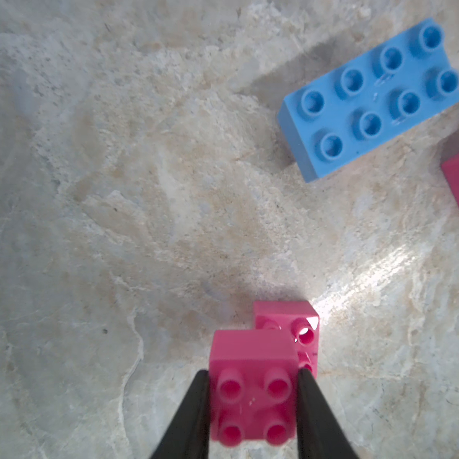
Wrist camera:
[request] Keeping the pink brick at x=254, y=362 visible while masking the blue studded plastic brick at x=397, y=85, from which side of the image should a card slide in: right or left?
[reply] right
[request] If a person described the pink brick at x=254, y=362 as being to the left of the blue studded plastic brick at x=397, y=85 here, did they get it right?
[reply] yes
